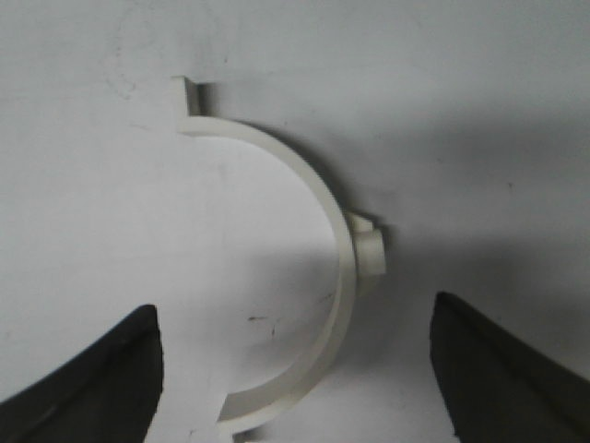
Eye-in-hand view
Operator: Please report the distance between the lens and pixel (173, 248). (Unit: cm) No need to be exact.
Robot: 20 cm
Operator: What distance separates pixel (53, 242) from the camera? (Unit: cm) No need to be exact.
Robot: 20 cm
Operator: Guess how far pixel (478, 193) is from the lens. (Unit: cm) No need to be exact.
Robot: 19 cm
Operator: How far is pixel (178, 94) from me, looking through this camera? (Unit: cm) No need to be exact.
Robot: 18 cm
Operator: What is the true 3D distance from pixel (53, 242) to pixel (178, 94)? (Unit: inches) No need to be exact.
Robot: 3 in
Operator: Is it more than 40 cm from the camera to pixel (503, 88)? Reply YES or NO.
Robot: NO
